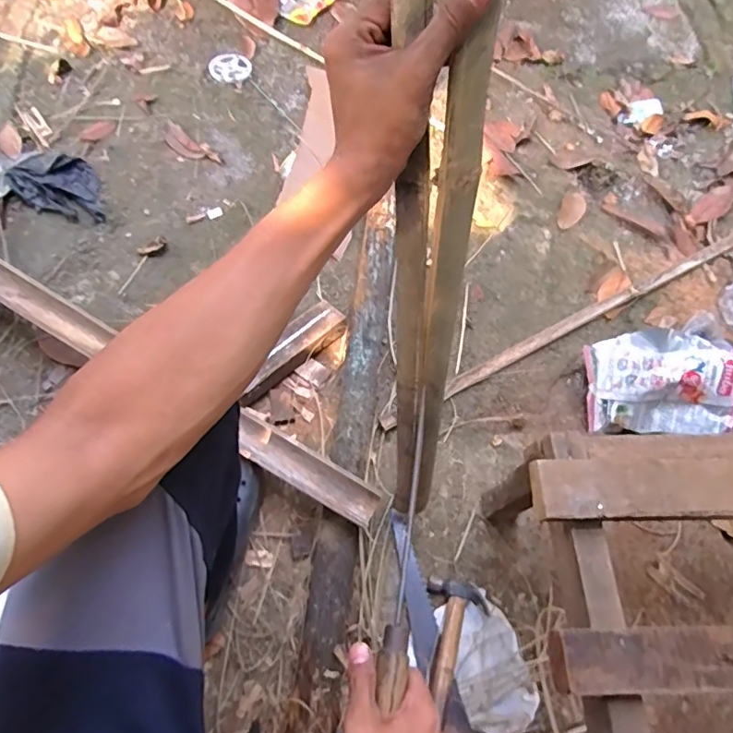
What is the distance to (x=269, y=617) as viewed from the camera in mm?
798

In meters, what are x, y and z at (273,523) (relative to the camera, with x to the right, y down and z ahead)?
(-0.150, 0.254, 0.859)

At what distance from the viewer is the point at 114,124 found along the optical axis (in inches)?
46.18

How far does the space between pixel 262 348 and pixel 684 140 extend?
1309 millimetres

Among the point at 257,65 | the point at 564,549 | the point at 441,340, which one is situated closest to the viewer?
the point at 441,340

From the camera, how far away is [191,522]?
39.5 cm

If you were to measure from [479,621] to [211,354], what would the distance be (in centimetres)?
67.3

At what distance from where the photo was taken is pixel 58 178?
105.3cm

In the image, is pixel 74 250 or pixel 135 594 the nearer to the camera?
pixel 135 594

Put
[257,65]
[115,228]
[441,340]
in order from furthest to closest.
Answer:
[257,65] → [115,228] → [441,340]

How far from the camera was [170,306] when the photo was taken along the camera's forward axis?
1.061 ft

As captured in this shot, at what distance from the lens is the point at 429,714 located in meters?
0.405

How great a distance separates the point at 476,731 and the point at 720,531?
0.514 m

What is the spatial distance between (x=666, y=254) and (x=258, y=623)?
103.8 centimetres

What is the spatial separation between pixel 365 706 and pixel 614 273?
37.52 inches

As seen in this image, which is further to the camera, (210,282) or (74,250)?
(74,250)

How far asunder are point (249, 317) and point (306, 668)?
0.617 meters

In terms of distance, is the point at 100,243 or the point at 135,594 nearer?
the point at 135,594

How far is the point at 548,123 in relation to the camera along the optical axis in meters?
1.245

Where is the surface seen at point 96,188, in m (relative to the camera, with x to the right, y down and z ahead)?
(-0.564, -0.371, 1.085)

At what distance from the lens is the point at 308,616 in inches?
30.40

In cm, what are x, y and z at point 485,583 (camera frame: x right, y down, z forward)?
(18.3, 33.6, 83.4)

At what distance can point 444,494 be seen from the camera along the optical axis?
35.13 inches
